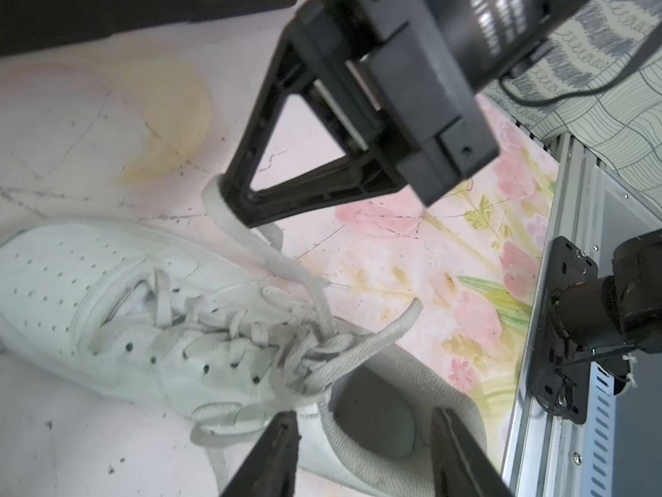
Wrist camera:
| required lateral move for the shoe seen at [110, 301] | Left. |
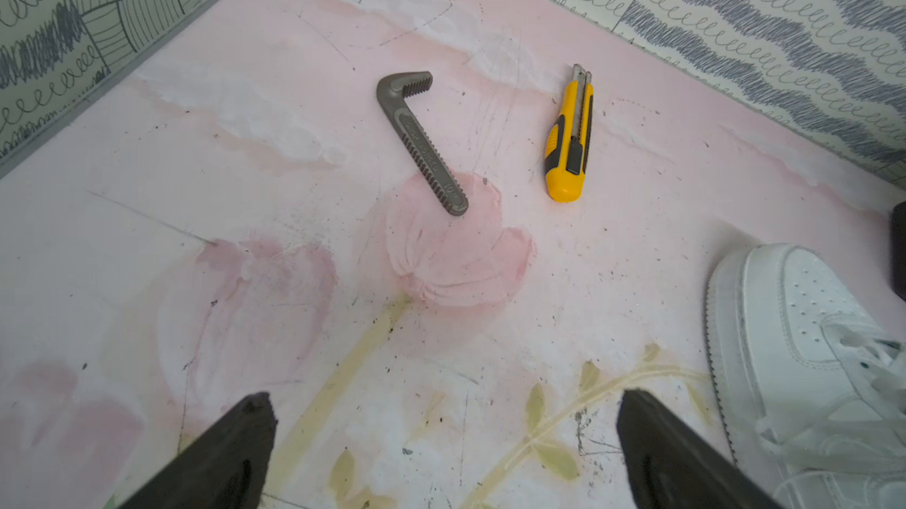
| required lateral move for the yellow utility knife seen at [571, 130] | Right. |
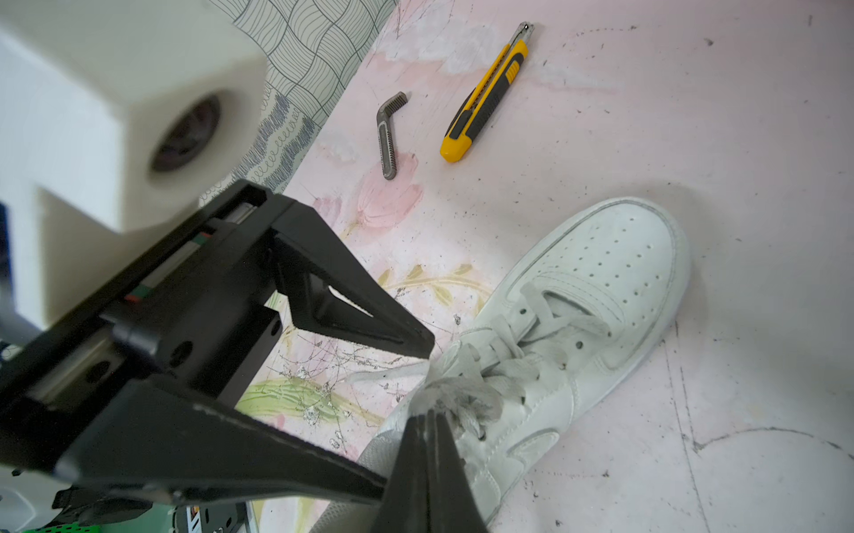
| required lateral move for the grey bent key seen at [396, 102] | Left. |
